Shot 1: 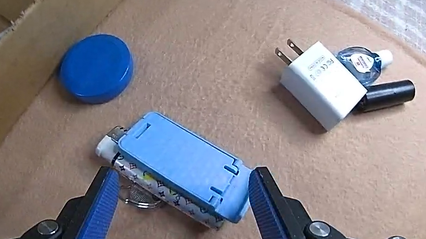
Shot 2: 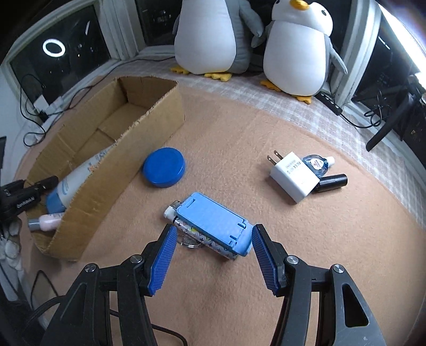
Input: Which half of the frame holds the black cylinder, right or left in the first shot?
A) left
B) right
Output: B
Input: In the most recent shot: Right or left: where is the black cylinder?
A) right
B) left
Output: A
